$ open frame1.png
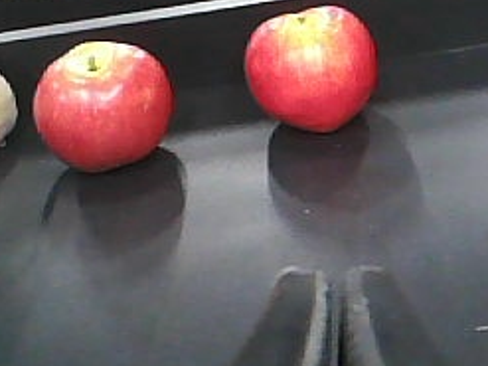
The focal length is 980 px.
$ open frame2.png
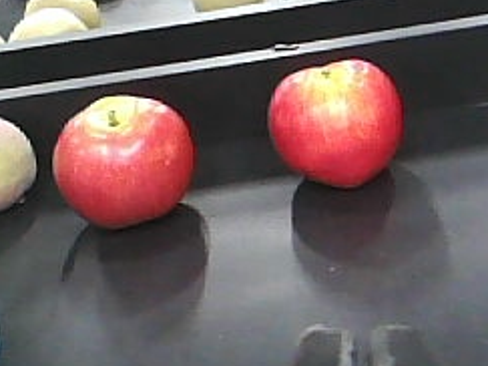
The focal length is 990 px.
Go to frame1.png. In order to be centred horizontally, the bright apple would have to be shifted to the right.
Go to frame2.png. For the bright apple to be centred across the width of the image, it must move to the right.
